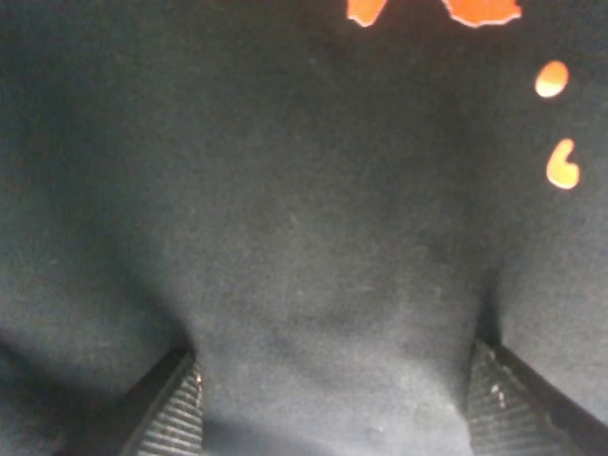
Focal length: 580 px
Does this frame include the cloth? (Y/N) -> Y.
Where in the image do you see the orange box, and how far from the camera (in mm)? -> There isn't an orange box in this view.
